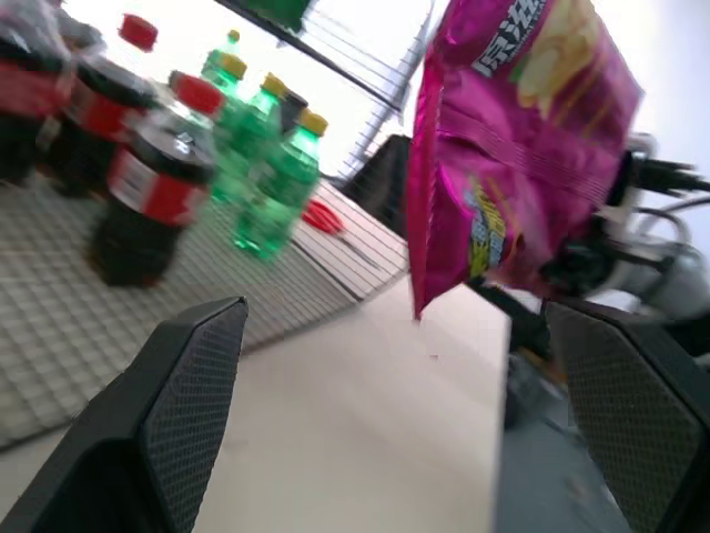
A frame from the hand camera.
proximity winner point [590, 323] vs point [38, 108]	point [590, 323]
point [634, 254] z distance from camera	31.0 cm
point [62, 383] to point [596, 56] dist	34.2 cm
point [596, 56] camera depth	23.0 cm
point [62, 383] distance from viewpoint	23.6 cm
